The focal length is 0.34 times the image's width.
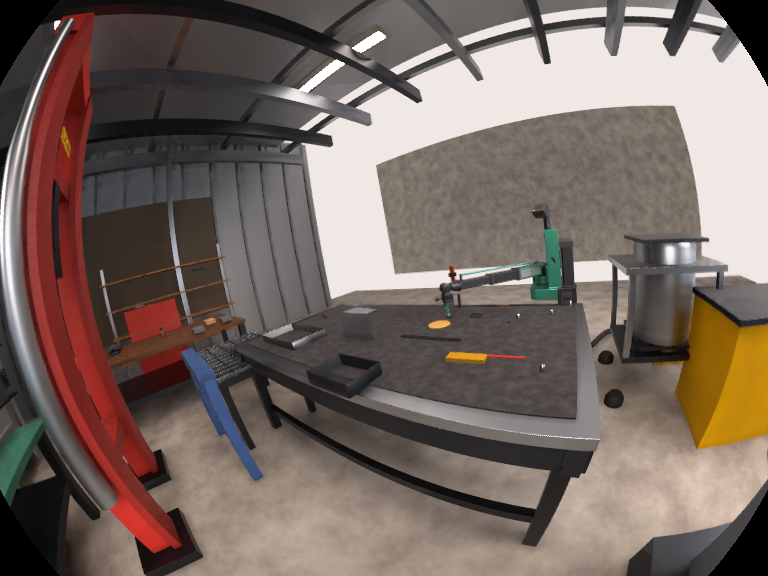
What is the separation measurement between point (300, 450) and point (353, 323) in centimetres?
116.1

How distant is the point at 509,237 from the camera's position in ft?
27.921

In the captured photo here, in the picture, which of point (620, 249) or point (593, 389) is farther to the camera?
point (620, 249)

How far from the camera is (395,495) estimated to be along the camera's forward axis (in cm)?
121.9

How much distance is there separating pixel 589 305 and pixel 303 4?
5.972m

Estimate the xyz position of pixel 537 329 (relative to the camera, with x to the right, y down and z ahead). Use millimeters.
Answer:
(826, 223, 1228)

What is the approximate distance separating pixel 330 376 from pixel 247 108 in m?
5.166

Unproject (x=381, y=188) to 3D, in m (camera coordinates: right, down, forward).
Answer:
(-0.114, -4.530, 11.323)

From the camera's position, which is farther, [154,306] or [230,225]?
[230,225]

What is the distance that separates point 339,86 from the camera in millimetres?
3827

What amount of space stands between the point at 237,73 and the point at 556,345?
497.6 cm

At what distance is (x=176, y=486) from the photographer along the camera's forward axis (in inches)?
45.08

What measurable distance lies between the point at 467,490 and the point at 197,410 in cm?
296.5

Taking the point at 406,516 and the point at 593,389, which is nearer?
the point at 593,389

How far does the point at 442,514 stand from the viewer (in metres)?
1.019

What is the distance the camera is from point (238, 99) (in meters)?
3.303

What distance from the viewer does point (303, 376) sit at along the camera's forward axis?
1241mm

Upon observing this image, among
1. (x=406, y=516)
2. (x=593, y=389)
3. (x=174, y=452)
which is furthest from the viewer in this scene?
(x=174, y=452)

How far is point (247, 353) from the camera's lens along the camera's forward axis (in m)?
1.738

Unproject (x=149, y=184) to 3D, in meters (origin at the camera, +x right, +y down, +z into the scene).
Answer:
(-4.738, -2.091, 3.470)

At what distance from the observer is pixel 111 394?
1041mm

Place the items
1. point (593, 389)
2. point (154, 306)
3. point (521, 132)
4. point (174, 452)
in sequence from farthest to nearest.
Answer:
point (521, 132), point (154, 306), point (174, 452), point (593, 389)

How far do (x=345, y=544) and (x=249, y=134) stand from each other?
5524mm
